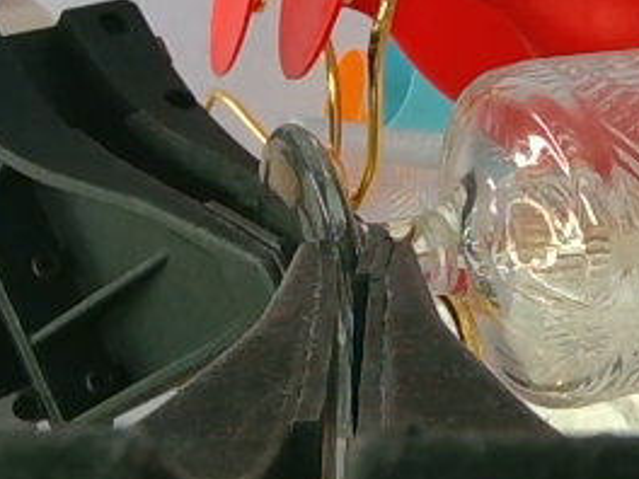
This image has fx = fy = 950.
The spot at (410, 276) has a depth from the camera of 0.124 m.
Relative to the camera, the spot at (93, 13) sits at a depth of 0.248 m.
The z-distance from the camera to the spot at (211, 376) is 0.095 m.
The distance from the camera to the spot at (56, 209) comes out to 0.226 m.
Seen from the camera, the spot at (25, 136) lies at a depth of 0.213 m.
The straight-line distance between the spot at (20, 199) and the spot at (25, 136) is 0.021 m.
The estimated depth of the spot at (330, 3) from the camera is 0.243 m.
